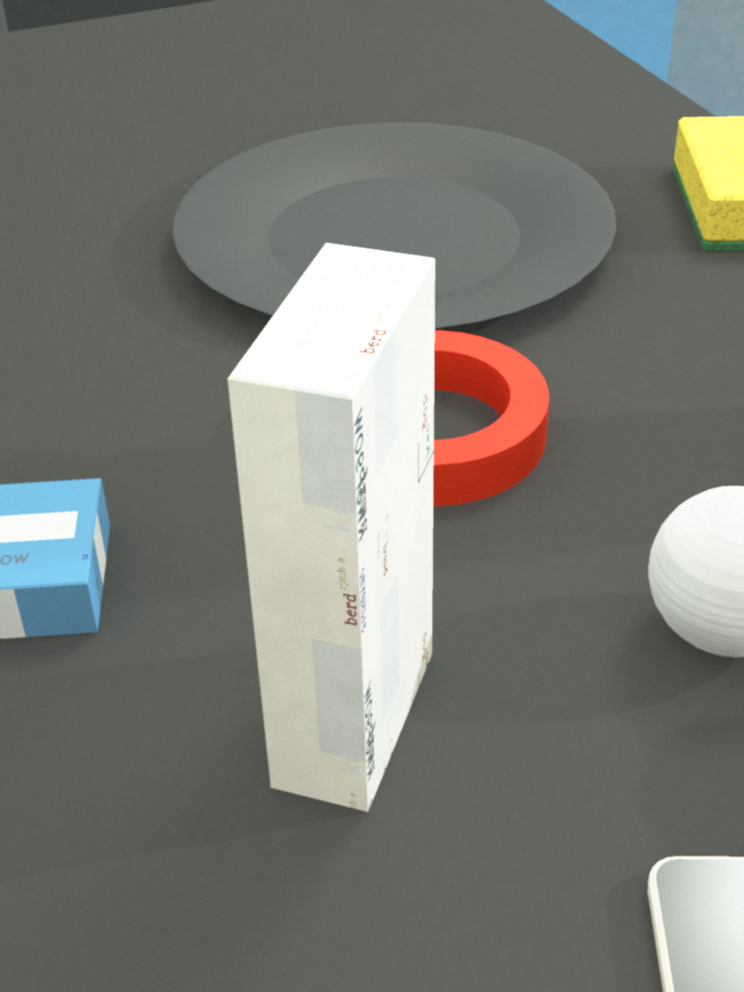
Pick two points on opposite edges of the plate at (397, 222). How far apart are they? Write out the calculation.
Real size ≈ 25.9 cm
Edge pixels: (180, 204), (611, 240)
Size in the image = sqrt((611 - 180)^2 + (240 - 204)^2) = 433 px
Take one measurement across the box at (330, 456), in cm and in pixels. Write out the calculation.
Real size ≈ 19.7 cm
Edge pixels: (327, 801), (332, 244)
Size in the image = sqrt((332 - 327)^2 + (801 - 244)^2) = 557 px
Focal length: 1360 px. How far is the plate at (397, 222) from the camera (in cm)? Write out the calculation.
Distance = focal length * real size / size in the image = 1360 * 25.9 / 433 = 81.3 cm
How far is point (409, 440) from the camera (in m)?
0.447
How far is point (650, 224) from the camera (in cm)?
82.9
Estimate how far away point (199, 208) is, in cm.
82.5
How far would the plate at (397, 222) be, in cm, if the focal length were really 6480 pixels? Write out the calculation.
Distance = focal length * real size / size in the image = 6480 * 25.9 / 433 = 387.6 cm
